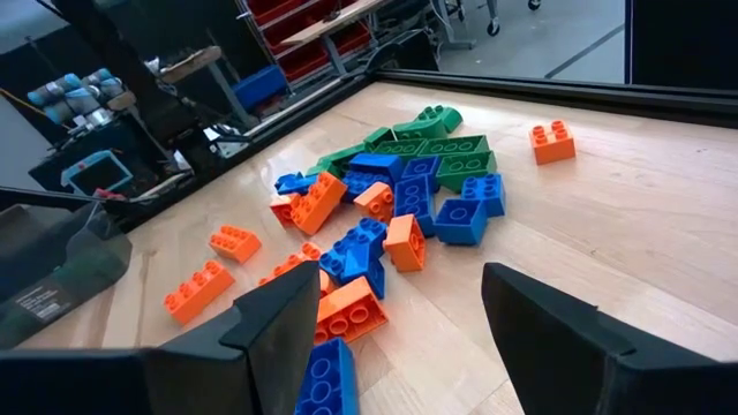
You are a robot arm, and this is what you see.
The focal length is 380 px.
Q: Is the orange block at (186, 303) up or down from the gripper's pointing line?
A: Move down.
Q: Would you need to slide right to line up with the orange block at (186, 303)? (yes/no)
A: No.
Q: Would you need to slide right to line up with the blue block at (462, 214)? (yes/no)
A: Yes.
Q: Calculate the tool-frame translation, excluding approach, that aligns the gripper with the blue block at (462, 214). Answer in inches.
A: It's 2.4 inches right and 2.0 inches down in the gripper's frame.
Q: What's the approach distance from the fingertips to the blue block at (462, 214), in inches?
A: About 7.0 inches, forward only.
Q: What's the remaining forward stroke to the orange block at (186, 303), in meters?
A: Estimated 0.211 meters.
